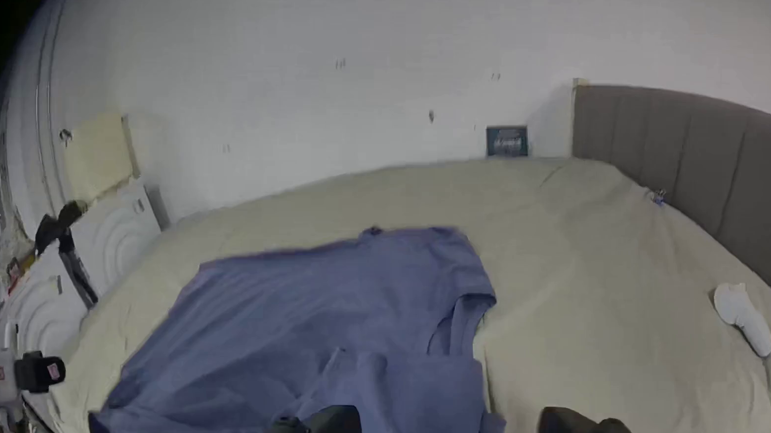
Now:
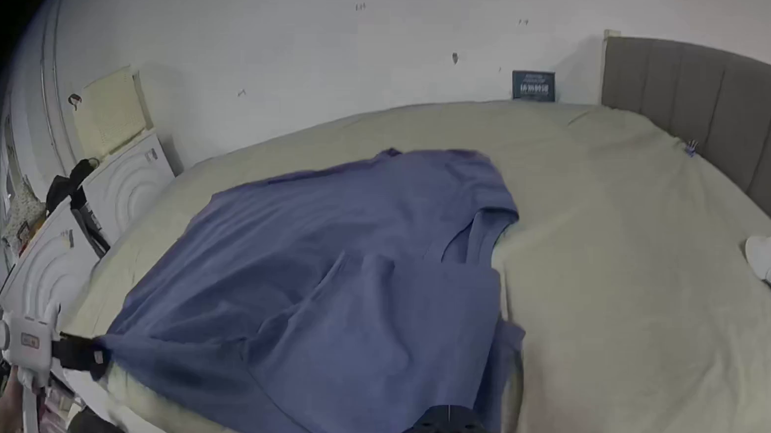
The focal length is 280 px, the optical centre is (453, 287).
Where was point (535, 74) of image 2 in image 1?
[508, 129]
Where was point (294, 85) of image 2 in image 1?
[277, 145]
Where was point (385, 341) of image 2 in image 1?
out of view
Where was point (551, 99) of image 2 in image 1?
[524, 153]
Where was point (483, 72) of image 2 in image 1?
[458, 129]
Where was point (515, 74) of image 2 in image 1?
[489, 130]
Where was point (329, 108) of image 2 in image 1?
[311, 169]
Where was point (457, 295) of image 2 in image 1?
[445, 389]
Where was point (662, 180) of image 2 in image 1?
[632, 239]
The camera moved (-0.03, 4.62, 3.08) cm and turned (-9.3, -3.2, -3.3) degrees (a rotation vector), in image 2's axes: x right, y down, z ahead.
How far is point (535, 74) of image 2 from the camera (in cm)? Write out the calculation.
Match in image 1: (508, 129)
Lens distortion: too large to triangulate
Estimated depth ≈ 88.1 cm
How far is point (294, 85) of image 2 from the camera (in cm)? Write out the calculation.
Match in image 1: (277, 145)
Lens distortion: too large to triangulate
Estimated depth ≈ 86.6 cm
